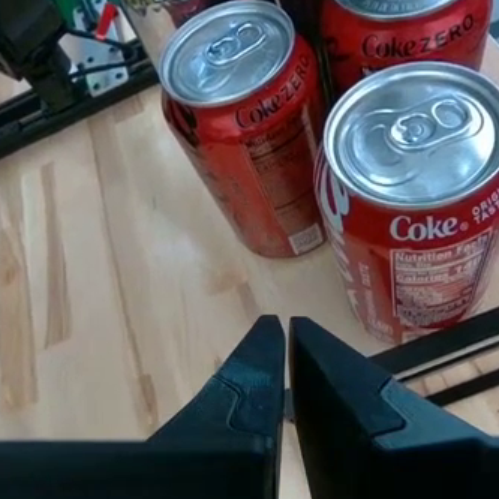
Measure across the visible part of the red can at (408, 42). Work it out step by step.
True size ≈ 5.9 cm
Endpoints: (325, 42), (484, 42)
Size in the image = 484 − 325 = 159 px
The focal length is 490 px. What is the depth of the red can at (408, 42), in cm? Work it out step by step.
Distance from the camera = focal length × true size / size in the image = 490 × 5.9 / 159 = 18.2 cm
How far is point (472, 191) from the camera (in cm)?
13.2
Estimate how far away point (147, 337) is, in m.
0.445
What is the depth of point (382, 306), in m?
0.191
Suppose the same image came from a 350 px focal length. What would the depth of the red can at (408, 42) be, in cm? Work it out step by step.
Distance from the camera = focal length × true size / size in the image = 350 × 5.9 / 159 = 13.0 cm
